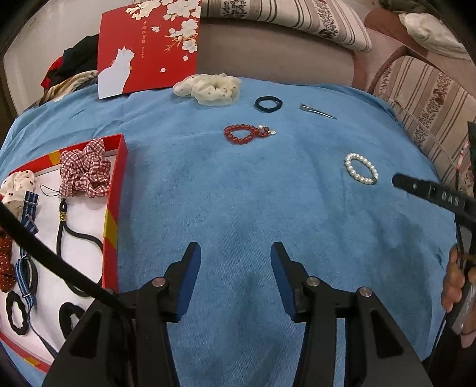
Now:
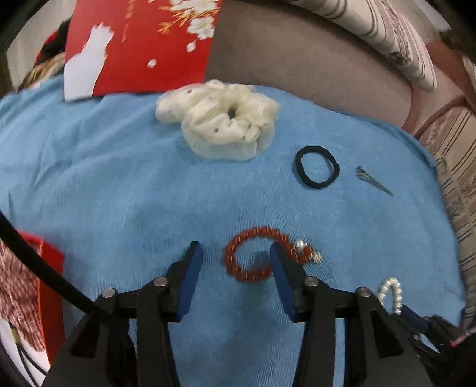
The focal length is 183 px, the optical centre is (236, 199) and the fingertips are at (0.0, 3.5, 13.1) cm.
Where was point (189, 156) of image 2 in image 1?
[196, 106]
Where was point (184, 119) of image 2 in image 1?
[192, 90]
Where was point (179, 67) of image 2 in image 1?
[180, 71]
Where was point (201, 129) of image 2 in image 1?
[201, 93]
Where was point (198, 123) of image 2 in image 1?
[199, 90]
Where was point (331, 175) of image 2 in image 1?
[277, 105]
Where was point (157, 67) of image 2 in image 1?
[166, 72]
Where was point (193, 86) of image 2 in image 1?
[193, 75]
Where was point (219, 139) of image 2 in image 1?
[210, 97]
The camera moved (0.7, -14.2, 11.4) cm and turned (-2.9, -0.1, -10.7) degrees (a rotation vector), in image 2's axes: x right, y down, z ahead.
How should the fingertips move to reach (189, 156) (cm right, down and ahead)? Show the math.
Match in image 1: (196, 106)
Lens distortion: too large to triangulate
Depth by eye: about 15.3 cm
Right of the camera: about -4.2 cm
Down from the camera: about -3.8 cm
From the fingertips = (right, down, depth) - fingertips = (-4.2, -3.8, 15.3) - (0.0, 3.5, 13.1) = (-4.2, -7.3, 2.2) cm
If I closed now, would that point be between the fingertips? no
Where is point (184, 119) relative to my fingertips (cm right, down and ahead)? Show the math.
Match in image 1: (192, 90)
Lens distortion: too large to triangulate
Depth by eye: about 13.9 cm
Right of the camera: about -4.5 cm
Down from the camera: about -6.7 cm
From the fingertips = (right, down, depth) - fingertips = (-4.5, -6.7, 13.9) - (0.0, 3.5, 13.1) = (-4.5, -10.2, 0.8) cm
If I closed now, would that point be between the fingertips? no
